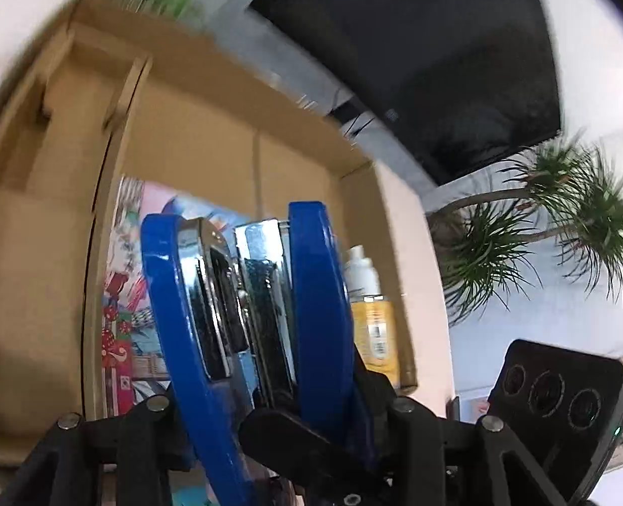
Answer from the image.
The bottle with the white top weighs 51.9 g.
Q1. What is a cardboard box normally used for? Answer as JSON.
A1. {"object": "cardboard box", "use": "storing and carrying things"}

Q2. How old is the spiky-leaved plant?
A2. The photo can't show the plant's age, so I can't tell.

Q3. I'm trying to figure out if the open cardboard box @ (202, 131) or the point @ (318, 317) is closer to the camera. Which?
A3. The point @ (318, 317), by the look of it.

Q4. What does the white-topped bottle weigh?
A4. 51.9 g

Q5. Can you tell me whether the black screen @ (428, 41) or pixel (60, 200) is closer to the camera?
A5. Should be pixel (60, 200).

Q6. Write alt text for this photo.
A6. A gripper with blue fingers reaches over an open cardboard box, with a large black screen and a spiky green plant nearby.

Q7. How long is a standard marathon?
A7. A standard marathon is 42.195 kilometres long.

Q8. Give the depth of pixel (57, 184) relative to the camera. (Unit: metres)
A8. I'd estimate 0.128 meters.

